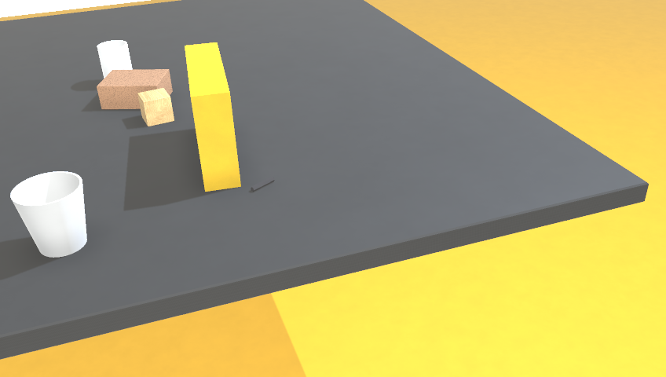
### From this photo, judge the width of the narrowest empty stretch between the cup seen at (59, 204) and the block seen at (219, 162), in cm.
14.6 cm.

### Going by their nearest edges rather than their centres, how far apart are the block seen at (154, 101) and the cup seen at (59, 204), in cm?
28.1 cm.

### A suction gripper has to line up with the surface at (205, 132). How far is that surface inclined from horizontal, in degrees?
90 deg.

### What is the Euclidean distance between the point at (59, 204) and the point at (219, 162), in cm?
20.8 cm.

